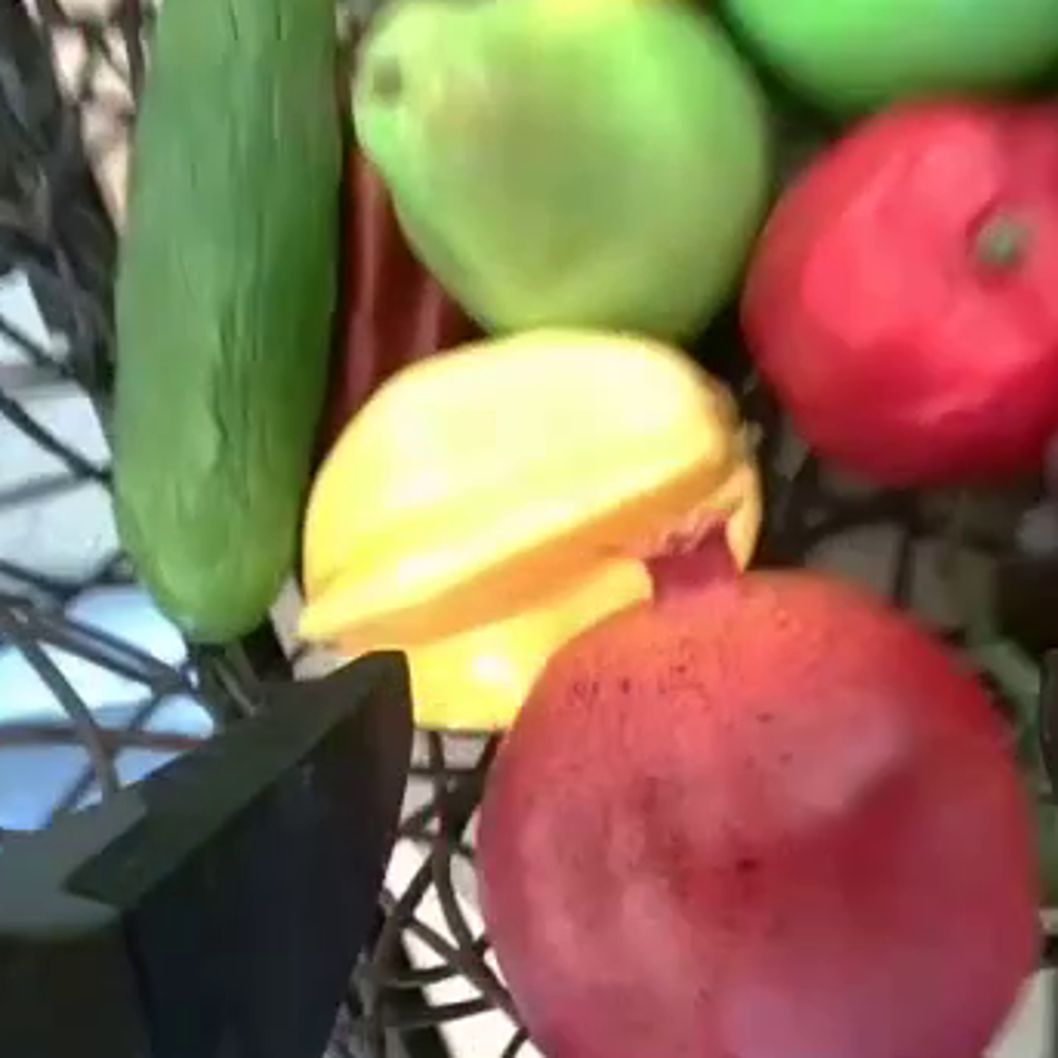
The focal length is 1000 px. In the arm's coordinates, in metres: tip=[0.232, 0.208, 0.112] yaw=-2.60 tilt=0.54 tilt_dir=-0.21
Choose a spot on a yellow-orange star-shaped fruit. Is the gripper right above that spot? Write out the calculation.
Yellow-orange star-shaped fruit: pixel (507, 495)
Going straight down, the gripper lands at: (757, 677)
Error right in the image ≈ -0.051 m
Error up in the image ≈ 0.021 m
Image right, in the arm's axes = (cos(yaw), sin(yaw)) = (cos(-2.60), sin(-2.60)) = (-0.857, -0.516)
Image up, in the arm's axes = (-sin(yaw), cos(yaw)) = (0.516, -0.857)
Move = error right · image right + error up · image up = -0.051 · (-0.857, -0.516) + 0.021 · (0.516, -0.857) = (0.055, 0.008) m
Target = tip + move = (0.232, 0.208) + (0.055, 0.008) = (0.287, 0.216) m
Distance to move = √(0.055² + 0.008²) = 0.056 m
Lined up (within 0.02 m)? 0.056 ≥ 0.02, so no
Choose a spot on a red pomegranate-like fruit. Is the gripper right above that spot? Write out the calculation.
Red pomegranate-like fruit: pixel (757, 815)
Going straight down, the gripper lands at: (757, 677)
Error right in the image ≈ 0.002 m
Error up in the image ≈ -0.014 m
Image right, in the arm's axes = (cos(yaw), sin(yaw)) = (cos(-2.60), sin(-2.60)) = (-0.857, -0.516)
Image up, in the arm's axes = (-sin(yaw), cos(yaw)) = (0.516, -0.857)
Move = error right · image right + error up · image up = 0.002 · (-0.857, -0.516) + (-0.014) · (0.516, -0.857) = (-0.009, 0.011) m
Target = tip + move = (0.232, 0.208) + (-0.009, 0.011) = (0.223, 0.219) m
Distance to move = √((-0.009)² + 0.011²) = 0.014 m
Lined up (within 0.02 m)? 0.014 < 0.02, so yes
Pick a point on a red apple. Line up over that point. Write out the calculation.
Red apple: pixel (939, 276)
Going straight down, the gripper lands at: (757, 677)
Error right in the image ≈ 0.015 m
Error up in the image ≈ 0.054 m
Image right, in the arm's axes = (cos(yaw), sin(yaw)) = (cos(-2.60), sin(-2.60)) = (-0.857, -0.516)
Image up, in the arm's axes = (-sin(yaw), cos(yaw)) = (0.516, -0.857)
Move = error right · image right + error up · image up = 0.015 · (-0.857, -0.516) + 0.054 · (0.516, -0.857) = (0.015, -0.054) m
Target = tip + move = (0.232, 0.208) + (0.015, -0.054) = (0.247, 0.154) m
Distance to move = √(0.015² + (-0.054)²) = 0.056 m
Lined up before moving (within 0.02 m)? 0.056 ≥ 0.02, so no
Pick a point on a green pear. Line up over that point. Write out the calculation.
Green pear: pixel (569, 152)
Going straight down, the gripper lands at: (757, 677)
Error right in the image ≈ -0.041 m
Error up in the image ≈ 0.077 m
Image right, in the arm's axes = (cos(yaw), sin(yaw)) = (cos(-2.60), sin(-2.60)) = (-0.857, -0.516)
Image up, in the arm's axes = (-sin(yaw), cos(yaw)) = (0.516, -0.857)
Move = error right · image right + error up · image up = -0.041 · (-0.857, -0.516) + 0.077 · (0.516, -0.857) = (0.075, -0.045) m
Target = tip + move = (0.232, 0.208) + (0.075, -0.045) = (0.307, 0.163) m
Distance to move = √(0.075² + (-0.045)²) = 0.087 m
Lined up before moving (within 0.02 m)? 0.087 ≥ 0.02, so no
